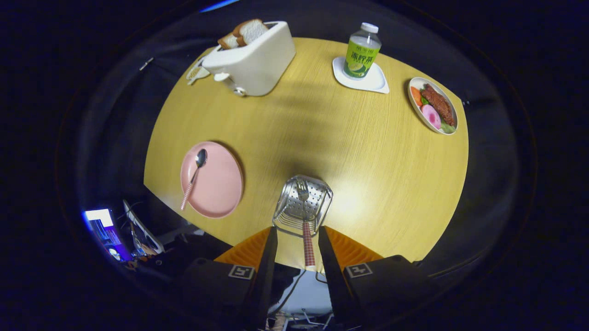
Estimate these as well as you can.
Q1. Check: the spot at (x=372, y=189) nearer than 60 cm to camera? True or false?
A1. true

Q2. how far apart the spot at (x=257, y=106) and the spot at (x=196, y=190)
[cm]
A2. approximately 29.9 cm

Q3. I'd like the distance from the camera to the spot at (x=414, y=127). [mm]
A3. approximately 266 mm

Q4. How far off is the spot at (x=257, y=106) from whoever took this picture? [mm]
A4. approximately 320 mm

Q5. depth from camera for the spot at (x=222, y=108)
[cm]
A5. approximately 33.4 cm

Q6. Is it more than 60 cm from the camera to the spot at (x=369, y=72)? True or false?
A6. false

